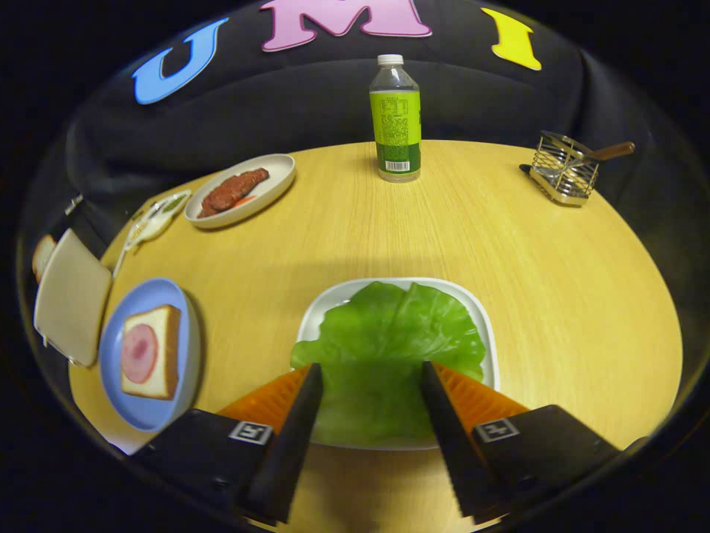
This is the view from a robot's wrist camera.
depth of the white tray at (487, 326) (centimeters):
14.4
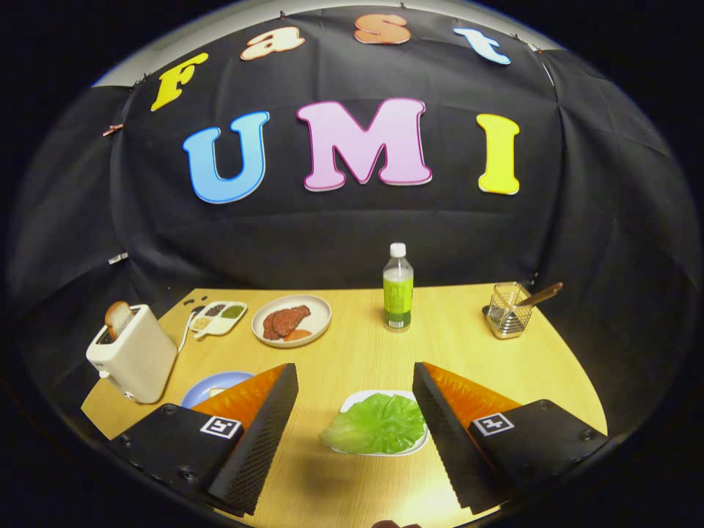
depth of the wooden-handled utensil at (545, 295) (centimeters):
33.8
